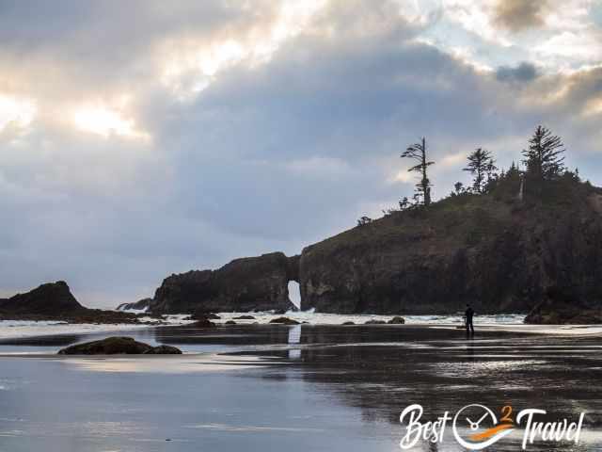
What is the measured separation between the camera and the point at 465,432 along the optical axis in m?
8.16

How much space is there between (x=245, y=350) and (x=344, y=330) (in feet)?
69.1

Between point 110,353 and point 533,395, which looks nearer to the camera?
point 533,395

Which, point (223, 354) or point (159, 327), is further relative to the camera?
point (159, 327)

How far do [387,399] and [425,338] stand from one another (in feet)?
72.2

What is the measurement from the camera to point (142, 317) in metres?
74.2

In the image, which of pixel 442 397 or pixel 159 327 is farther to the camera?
pixel 159 327

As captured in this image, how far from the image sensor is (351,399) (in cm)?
1116

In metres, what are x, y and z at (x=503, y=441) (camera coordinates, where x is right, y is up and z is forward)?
(2.31, -2.45, 7.72)

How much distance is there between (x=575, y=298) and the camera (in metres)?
55.8

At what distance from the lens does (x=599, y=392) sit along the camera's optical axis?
38.6ft

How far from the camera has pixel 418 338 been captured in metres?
32.3

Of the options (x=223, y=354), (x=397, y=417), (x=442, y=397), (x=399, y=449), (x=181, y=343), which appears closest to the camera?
(x=399, y=449)

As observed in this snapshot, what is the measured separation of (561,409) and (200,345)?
2026 centimetres

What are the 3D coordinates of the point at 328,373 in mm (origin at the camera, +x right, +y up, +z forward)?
(647, -3434, 15812)

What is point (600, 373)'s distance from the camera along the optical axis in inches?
587

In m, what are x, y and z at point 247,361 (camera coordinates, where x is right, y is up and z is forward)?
(-1.56, -3.95, 19.86)

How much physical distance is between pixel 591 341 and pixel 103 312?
5433 centimetres

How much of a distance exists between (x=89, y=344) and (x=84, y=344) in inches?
8.8

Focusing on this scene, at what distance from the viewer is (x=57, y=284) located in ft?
239

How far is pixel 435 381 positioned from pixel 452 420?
4.68 meters

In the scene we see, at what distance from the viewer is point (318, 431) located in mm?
8391

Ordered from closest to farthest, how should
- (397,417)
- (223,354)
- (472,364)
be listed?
1. (397,417)
2. (472,364)
3. (223,354)
